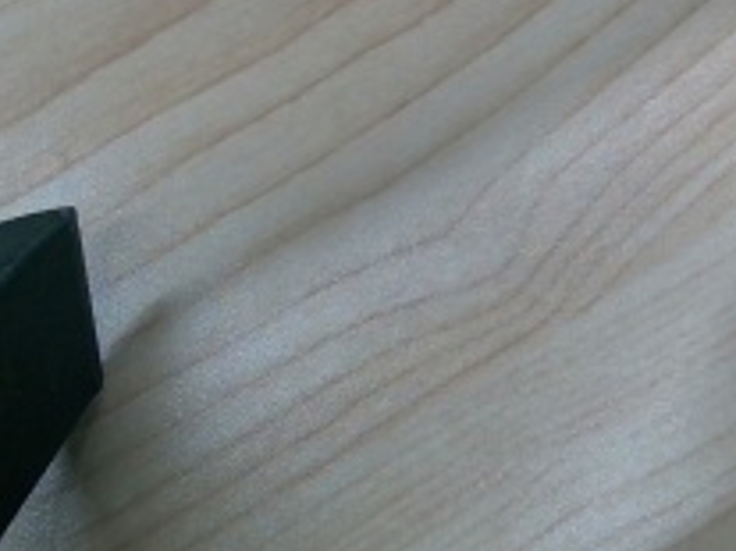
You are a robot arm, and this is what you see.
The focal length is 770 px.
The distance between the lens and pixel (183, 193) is 0.102 meters.
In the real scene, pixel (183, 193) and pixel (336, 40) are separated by 0.031 meters, point to point.
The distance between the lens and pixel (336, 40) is 0.110 meters.
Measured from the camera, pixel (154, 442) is 0.091 meters away.
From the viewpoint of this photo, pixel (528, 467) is 0.089 meters away.
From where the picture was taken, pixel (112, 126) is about 0.106 meters away.
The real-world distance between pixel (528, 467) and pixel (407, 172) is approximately 0.041 meters.
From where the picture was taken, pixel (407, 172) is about 0.103 meters away.
